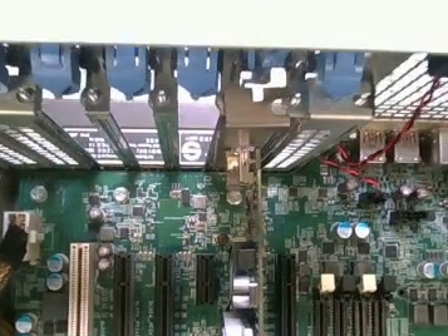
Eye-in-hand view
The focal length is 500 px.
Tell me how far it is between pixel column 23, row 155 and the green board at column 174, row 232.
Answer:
about 82 mm
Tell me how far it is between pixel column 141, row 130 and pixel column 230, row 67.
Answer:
about 45 mm
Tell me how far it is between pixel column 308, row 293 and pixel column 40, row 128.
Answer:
about 157 mm
